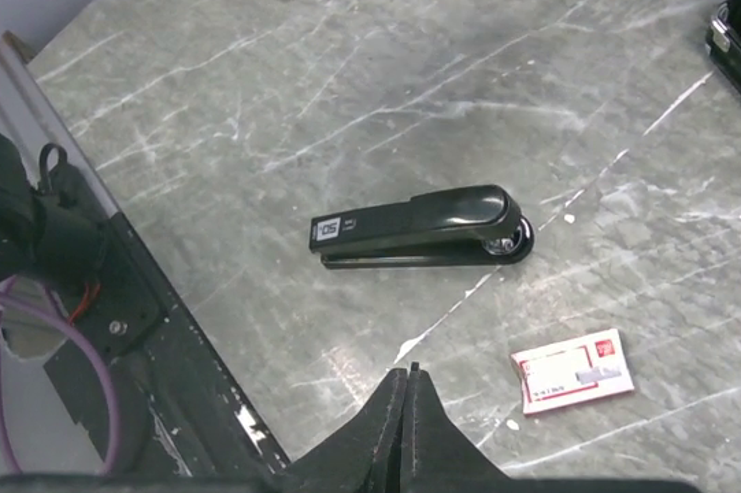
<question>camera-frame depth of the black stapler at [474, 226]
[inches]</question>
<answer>In camera coordinates, the black stapler at [474, 226] has a depth of 12.5 in.</answer>
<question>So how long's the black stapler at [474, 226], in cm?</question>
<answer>The actual length of the black stapler at [474, 226] is close to 14.9 cm.</answer>
